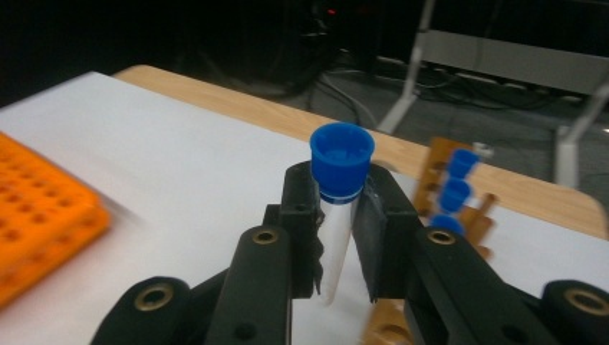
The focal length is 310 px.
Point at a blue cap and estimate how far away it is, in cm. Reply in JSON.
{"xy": [341, 140], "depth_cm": 7.6}
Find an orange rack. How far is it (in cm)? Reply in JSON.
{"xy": [53, 214], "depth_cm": 26.6}
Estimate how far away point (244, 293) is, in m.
0.048
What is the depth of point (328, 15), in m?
1.926
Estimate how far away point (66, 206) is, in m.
0.280
